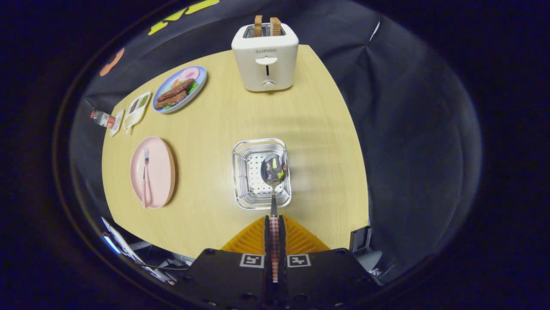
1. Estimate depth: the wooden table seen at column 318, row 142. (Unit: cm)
approx. 30 centimeters
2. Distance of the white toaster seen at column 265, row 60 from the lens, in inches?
approx. 8 inches
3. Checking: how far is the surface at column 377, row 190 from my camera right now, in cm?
approx. 65 centimeters
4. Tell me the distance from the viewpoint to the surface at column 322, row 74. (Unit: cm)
approx. 35 centimeters
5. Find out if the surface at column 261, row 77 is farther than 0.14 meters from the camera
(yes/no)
yes
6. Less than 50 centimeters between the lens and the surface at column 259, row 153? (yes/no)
yes
